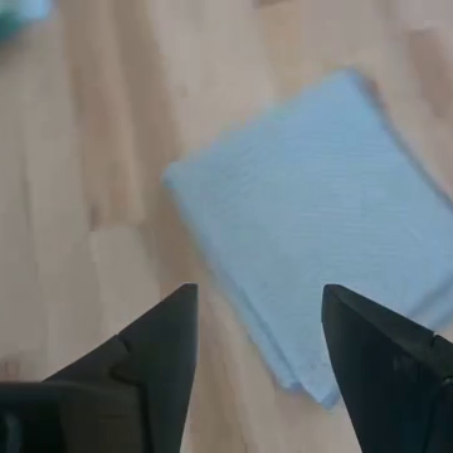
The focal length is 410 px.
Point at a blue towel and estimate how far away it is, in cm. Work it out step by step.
Position in the image: (313, 208)
Endpoints: (230, 300), (419, 166)
Apparent size = sqrt((419 - 230)^2 + (300 - 166)^2) = 232 px
True size ≈ 18.9 cm
Depth = focal length * true size / apparent size = 410 * 18.9 / 232 = 33.4 cm
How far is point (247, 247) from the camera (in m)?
0.314
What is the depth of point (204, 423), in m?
0.280
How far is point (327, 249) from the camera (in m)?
0.308
